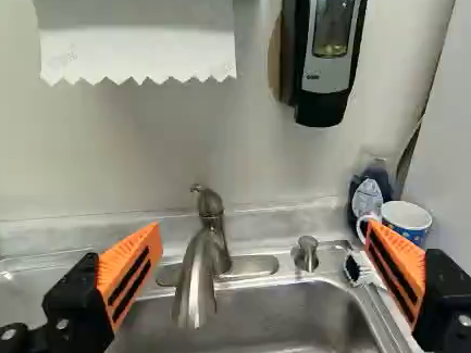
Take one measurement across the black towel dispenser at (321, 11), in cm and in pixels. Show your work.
True size ≈ 12.2 cm
Endpoints: (283, 7), (363, 17)
Size in pixels = √((363 − 283)² + (17 − 7)²) = 81 px
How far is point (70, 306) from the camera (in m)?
0.102
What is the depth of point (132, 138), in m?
0.513
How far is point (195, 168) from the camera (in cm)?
56.1
